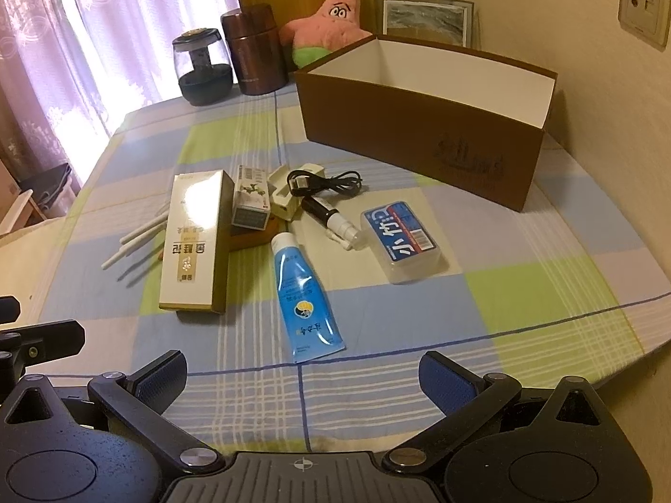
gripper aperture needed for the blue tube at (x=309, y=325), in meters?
around 0.042 meters

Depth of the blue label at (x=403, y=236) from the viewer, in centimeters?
around 33.7 centimeters

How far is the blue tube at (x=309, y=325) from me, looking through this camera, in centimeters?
around 32.3 centimeters

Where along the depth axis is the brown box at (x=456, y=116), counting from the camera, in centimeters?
around 34.3 centimeters

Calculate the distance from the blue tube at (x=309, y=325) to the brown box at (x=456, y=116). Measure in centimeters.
around 27.4 centimeters

